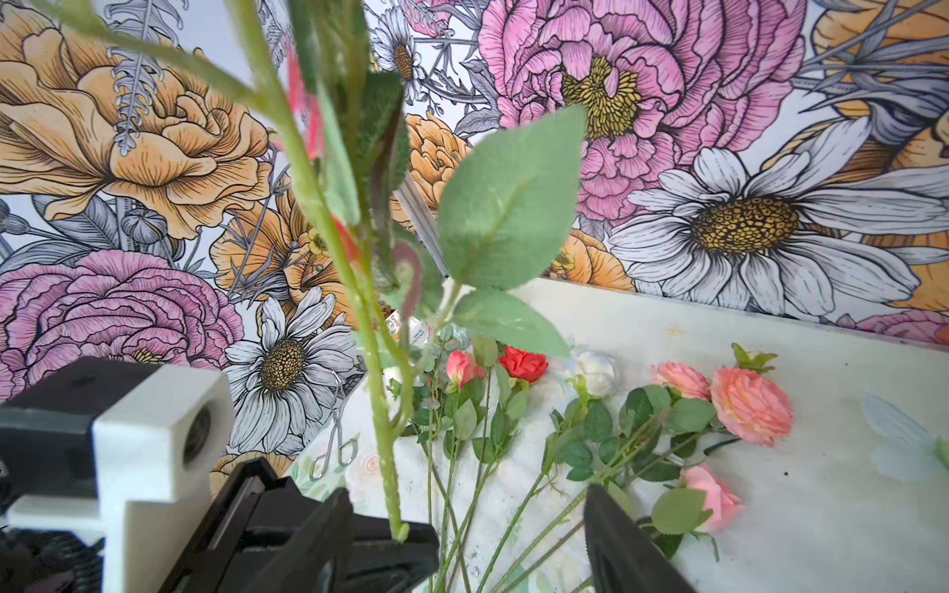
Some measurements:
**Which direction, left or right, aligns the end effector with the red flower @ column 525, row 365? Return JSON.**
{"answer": "right"}

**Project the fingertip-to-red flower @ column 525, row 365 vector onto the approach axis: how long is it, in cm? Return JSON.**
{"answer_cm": 36.9}

